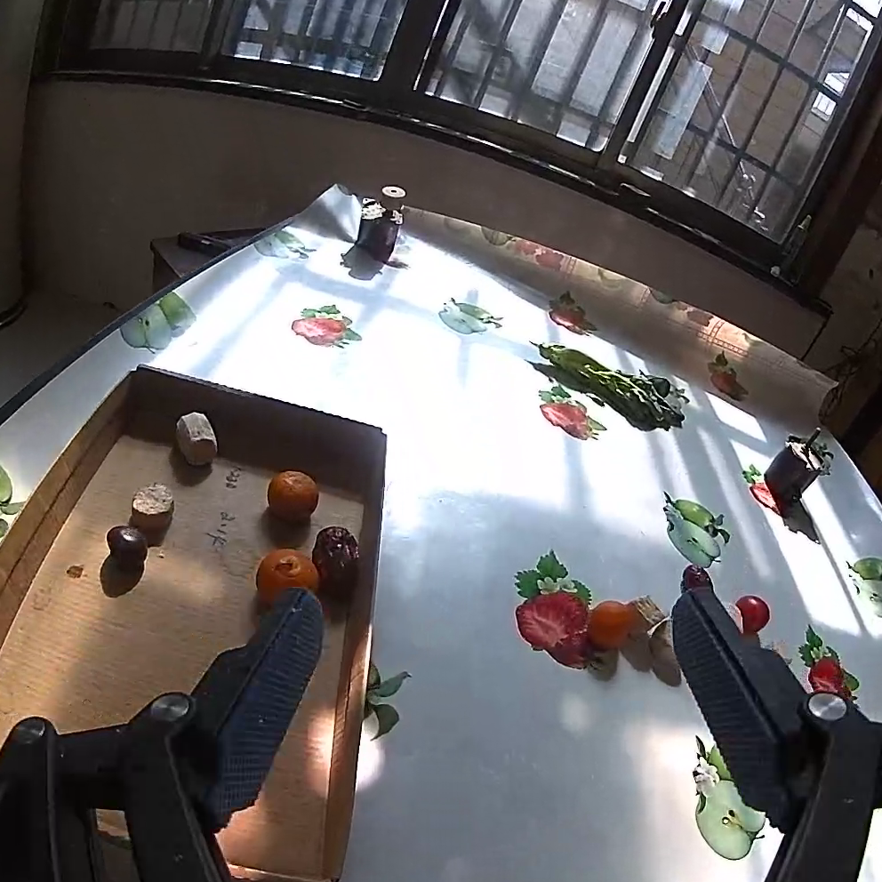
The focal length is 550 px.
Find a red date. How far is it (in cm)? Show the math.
Location: (335, 556)
Opposite edges: (335, 525), (335, 600)
Span in pixels = 600 - 525 = 75 px
Physical span: about 4.4 cm
Depth = focal length * physical span / span in pixels = 550 * 4.4 / 75 = 32.3 cm
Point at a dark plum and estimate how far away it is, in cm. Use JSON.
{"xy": [127, 546], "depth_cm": 25.1}
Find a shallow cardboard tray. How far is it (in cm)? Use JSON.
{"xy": [57, 557], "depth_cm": 24.1}
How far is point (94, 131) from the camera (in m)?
1.16
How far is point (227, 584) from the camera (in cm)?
28.2
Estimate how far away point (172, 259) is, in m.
1.08
